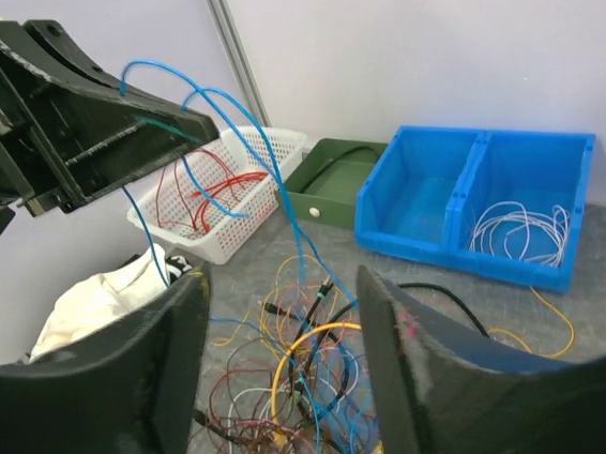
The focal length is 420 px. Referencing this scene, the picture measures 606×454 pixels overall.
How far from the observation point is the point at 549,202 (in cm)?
69.5

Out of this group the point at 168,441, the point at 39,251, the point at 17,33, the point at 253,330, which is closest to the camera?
the point at 168,441

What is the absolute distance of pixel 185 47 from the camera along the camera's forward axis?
868 mm

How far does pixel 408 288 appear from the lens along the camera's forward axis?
0.654 metres

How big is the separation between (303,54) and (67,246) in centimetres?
60.5

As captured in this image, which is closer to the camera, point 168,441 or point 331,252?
point 168,441

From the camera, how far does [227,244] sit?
2.560 ft

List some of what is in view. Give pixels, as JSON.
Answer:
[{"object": "blue cable", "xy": [236, 103]}]

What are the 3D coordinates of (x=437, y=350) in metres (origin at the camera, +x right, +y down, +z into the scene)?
(0.024, 0.023, 0.077)

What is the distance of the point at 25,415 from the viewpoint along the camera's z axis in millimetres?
48

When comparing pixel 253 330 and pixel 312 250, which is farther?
pixel 312 250

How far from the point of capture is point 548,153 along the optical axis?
0.671m

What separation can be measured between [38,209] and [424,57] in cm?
66.5

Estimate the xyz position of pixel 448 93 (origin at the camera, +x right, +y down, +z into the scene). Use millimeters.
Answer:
(252, -232, 728)

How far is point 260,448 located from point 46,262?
0.530m

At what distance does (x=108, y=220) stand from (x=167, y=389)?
2.722ft

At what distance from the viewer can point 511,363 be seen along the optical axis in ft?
0.221

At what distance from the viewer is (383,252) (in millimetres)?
692
